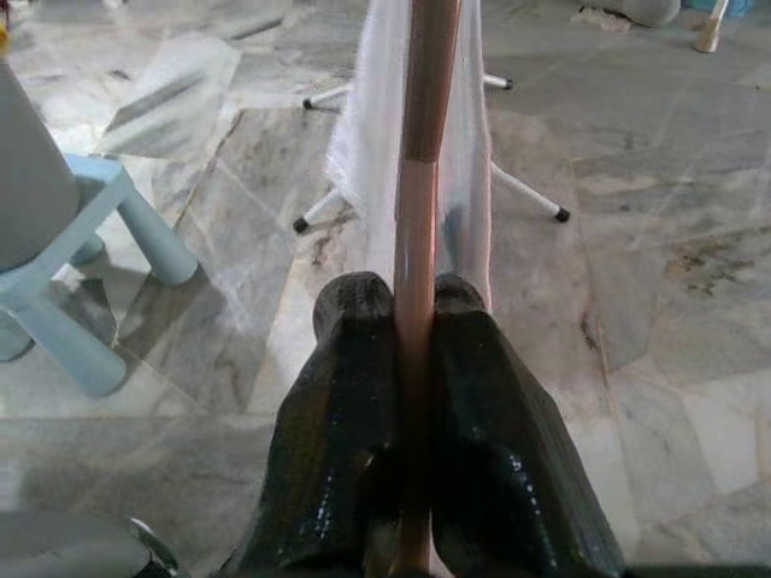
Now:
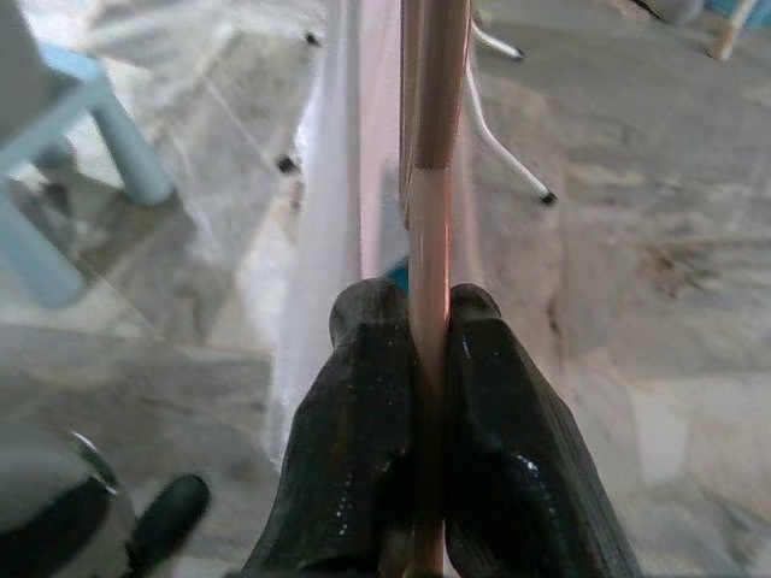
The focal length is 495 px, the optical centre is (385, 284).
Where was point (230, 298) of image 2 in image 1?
[265, 362]
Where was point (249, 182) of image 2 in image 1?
[269, 247]
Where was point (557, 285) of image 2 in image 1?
[586, 300]
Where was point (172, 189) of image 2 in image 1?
[198, 266]
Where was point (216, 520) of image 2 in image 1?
out of view
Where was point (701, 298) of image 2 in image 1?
[739, 290]
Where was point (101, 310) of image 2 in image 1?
[145, 392]
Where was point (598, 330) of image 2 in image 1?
[636, 339]
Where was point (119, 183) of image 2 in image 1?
[148, 268]
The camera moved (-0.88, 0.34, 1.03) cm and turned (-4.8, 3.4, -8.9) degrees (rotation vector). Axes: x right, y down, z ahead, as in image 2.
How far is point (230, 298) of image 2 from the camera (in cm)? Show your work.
In image 1: (265, 362)
Lens distortion: small
With the camera's turn undone = (265, 362) rotated by (4.8, -3.4, 8.9) degrees = (227, 299)
Parallax in x = 227 - 230 = -3 px, too small to triangulate
Depth ≈ 92.1 cm
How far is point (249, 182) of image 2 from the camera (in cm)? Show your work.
In image 1: (269, 247)
Lens distortion: small
With the camera's turn undone = (269, 247) rotated by (4.8, -3.4, 8.9) degrees = (247, 184)
Parallax in x = 247 - 249 = -2 px, too small to triangulate
Depth ≈ 107.1 cm
